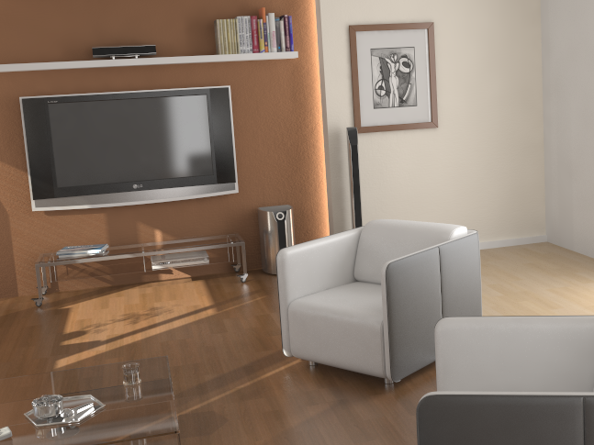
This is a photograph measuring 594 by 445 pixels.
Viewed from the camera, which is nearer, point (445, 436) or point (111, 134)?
point (445, 436)

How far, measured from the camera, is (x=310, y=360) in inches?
173

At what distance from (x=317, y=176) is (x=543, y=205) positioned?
2.06 m

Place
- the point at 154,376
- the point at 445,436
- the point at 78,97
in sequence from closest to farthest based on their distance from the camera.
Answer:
the point at 445,436 < the point at 154,376 < the point at 78,97

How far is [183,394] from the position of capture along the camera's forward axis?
428 cm

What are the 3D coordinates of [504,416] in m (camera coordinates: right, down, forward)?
(0.58, 0.54, 2.24)

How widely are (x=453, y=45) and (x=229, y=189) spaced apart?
7.39 ft

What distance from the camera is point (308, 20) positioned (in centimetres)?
677

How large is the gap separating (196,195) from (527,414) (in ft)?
15.7

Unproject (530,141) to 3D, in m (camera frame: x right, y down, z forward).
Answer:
(2.07, -0.72, 7.06)

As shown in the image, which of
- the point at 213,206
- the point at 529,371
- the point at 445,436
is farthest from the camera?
the point at 213,206

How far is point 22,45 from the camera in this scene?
6.37 meters

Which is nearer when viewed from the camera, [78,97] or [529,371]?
[529,371]

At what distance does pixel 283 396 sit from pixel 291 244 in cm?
267

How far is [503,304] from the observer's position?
213 inches

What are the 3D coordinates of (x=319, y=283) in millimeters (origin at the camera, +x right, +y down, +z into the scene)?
(127, 342, 4631)

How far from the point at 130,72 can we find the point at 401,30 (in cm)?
222

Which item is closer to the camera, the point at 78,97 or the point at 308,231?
the point at 78,97

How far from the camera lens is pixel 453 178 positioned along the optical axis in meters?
6.97

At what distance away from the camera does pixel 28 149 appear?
641 centimetres

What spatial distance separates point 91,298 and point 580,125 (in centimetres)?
411

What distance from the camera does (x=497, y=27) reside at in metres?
6.84

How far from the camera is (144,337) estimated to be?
5310 millimetres
